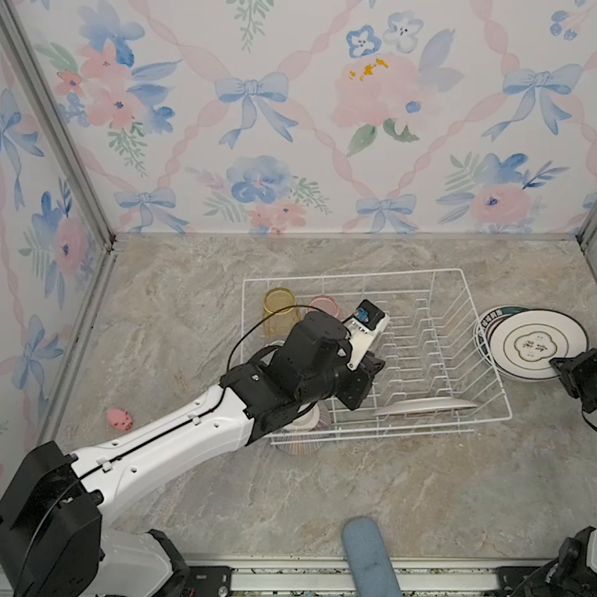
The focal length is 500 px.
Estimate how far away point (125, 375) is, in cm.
99.3
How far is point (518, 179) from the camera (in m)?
1.145
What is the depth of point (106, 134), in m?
1.044
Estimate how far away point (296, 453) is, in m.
0.865
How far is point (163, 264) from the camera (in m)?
1.175
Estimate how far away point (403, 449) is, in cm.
90.0
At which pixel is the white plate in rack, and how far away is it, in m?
(432, 403), 0.818 m
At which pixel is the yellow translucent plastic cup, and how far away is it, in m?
(278, 299), 0.988 m
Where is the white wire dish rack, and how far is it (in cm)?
(442, 368), 98.0 cm
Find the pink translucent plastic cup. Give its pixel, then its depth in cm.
(323, 302), 96.8 cm
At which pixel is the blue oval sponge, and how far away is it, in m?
(368, 556), 0.763 m
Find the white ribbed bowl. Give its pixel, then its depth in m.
(308, 421), 0.853 m
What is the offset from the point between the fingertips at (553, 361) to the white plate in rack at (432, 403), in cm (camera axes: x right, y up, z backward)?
-25.8, -5.0, 13.0
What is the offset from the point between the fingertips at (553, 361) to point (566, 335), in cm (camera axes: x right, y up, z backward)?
3.7, 4.6, -2.6
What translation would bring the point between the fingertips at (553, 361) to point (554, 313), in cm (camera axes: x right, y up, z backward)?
2.8, 8.8, -5.3
